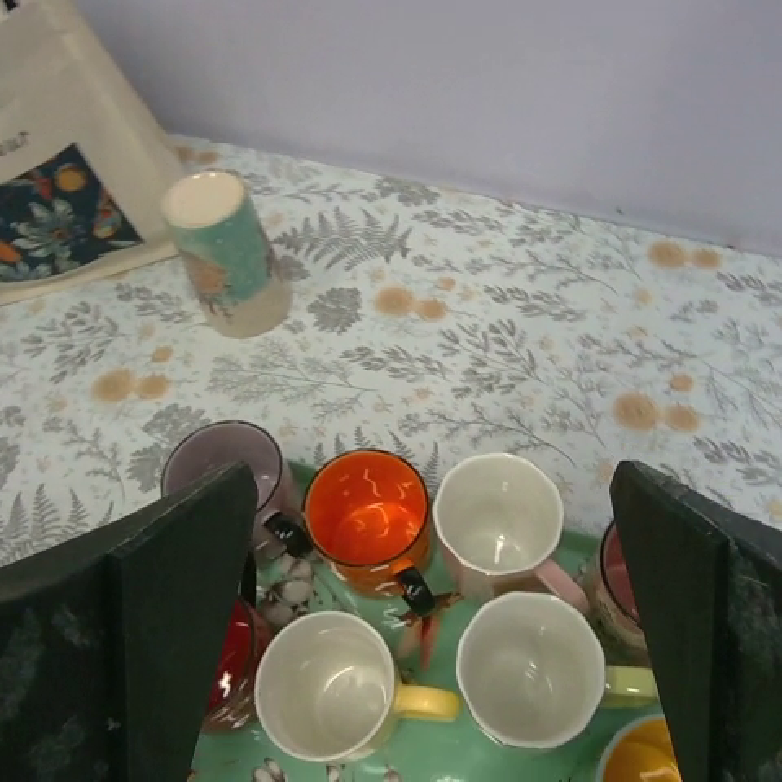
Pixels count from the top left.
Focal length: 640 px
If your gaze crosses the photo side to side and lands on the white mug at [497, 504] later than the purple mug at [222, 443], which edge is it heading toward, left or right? Right
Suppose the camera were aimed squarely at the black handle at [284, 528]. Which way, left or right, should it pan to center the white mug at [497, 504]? Right
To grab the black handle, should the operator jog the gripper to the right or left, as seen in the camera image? Left
